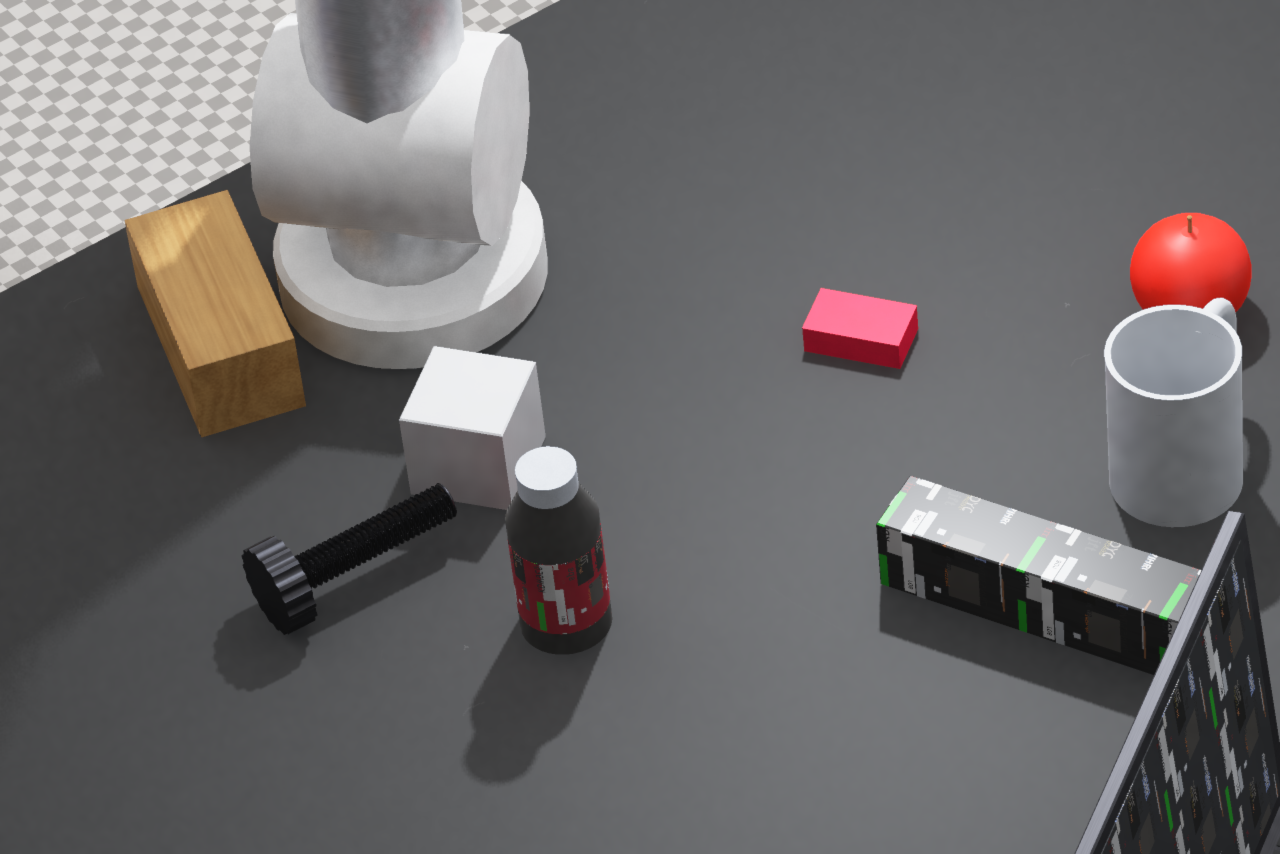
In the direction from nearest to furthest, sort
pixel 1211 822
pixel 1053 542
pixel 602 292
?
1. pixel 1211 822
2. pixel 1053 542
3. pixel 602 292

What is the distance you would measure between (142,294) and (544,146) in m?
0.24

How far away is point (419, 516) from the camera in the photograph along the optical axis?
2.85m

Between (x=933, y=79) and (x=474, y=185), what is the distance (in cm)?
33.1

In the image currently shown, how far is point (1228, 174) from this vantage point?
3029 millimetres

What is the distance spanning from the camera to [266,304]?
2.95 m

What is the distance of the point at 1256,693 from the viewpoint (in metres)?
2.63

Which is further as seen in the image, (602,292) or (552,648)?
(602,292)

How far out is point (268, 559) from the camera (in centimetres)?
281.6

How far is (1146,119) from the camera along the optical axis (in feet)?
10.06

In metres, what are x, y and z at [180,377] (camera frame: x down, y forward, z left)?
(-0.026, 2.962, 0.241)

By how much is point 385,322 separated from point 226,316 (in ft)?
0.27

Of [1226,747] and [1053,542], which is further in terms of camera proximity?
[1053,542]

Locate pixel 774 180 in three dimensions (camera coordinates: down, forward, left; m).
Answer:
(-0.133, 3.056, -0.073)

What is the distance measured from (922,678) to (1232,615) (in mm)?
247

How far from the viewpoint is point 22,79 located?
4381 mm

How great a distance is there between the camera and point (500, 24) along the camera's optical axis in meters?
4.38
